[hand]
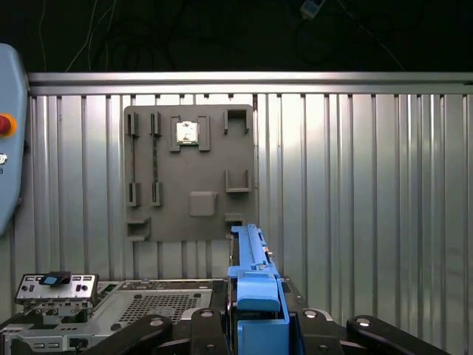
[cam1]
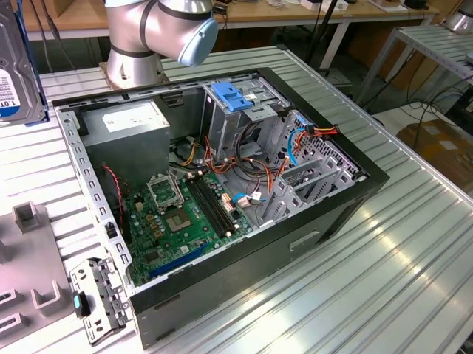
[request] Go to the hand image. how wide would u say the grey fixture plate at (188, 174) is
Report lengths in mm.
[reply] 204 mm
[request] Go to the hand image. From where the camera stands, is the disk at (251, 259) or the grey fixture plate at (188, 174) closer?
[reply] the disk
